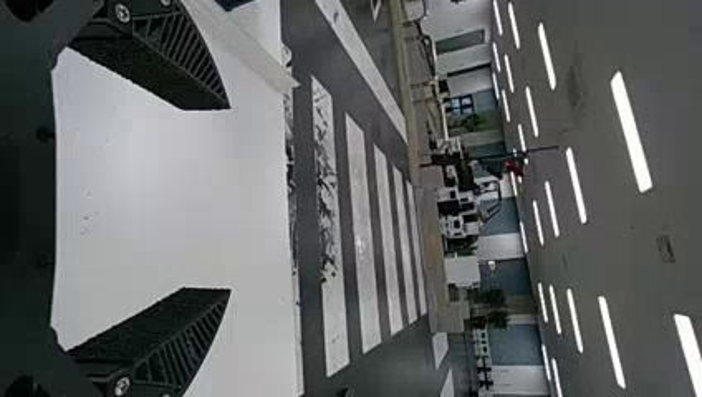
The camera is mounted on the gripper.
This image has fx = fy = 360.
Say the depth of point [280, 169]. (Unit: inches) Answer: 28 inches
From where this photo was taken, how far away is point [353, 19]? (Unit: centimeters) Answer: 444 centimeters
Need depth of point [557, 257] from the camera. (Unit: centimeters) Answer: 831 centimeters
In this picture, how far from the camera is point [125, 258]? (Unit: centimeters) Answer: 38 centimeters
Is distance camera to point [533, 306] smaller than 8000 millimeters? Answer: no
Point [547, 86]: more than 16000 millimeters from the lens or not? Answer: no
